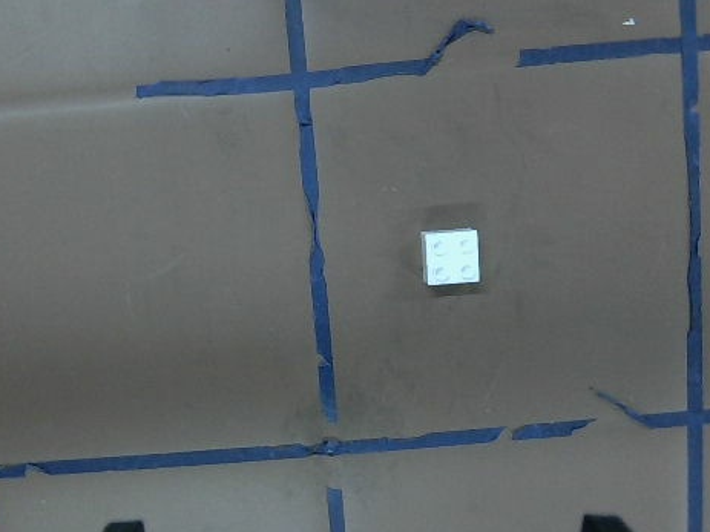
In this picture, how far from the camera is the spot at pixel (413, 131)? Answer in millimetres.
approx. 445 millimeters
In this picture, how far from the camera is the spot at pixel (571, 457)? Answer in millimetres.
approx. 477 millimeters
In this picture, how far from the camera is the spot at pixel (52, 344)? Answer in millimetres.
approx. 451 millimeters
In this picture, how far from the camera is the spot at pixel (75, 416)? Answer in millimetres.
approx. 458 millimeters
